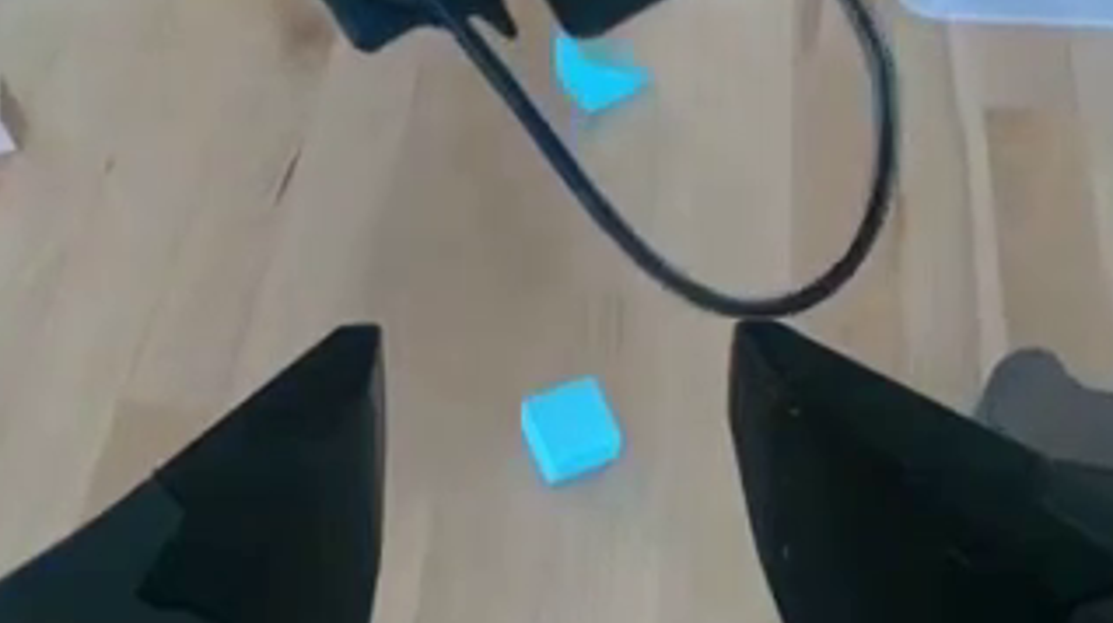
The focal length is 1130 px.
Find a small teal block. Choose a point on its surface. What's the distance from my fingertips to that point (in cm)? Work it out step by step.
Where the fingertips would meet: at (568, 383), depth ≈ 10.9 cm
Small teal block: at (572, 425), depth ≈ 45.3 cm
Forward = object depth - fingertip depth = 45.3 - 10.9 = 34.4 cm
Right of the fingertips ≈ 3.5 cm
Down from the fingertips ≈ 7.5 cm
Distance = √(forward² + right² + down²) = √(34.4² + 3.5² + 7.5²) = 35.4 cm
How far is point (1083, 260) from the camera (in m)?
0.519
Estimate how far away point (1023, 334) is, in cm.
50.1
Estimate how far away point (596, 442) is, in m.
0.452
